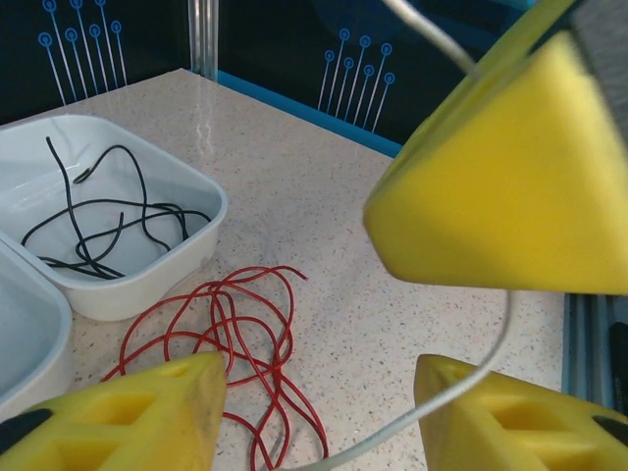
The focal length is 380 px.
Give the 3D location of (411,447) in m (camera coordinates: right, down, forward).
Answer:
(0.074, 0.161, 0.286)

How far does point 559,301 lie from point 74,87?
70.8 cm

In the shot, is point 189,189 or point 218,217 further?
point 189,189

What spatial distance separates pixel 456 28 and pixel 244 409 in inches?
21.41

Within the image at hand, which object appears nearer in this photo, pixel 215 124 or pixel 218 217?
pixel 218 217

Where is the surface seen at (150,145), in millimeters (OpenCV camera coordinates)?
(-171, -93, 398)

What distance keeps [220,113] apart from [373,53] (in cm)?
26.0

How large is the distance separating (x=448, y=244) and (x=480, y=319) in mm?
375

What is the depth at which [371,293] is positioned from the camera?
15.38 inches

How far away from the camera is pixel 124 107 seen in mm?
572

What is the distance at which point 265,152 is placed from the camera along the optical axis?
1.799 ft

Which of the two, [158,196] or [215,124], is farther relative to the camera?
[215,124]

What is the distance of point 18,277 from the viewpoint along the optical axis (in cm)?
27.7

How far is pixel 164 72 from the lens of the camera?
0.689 metres

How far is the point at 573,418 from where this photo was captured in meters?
0.062

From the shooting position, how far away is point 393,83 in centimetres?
61.0

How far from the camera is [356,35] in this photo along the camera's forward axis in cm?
59.7
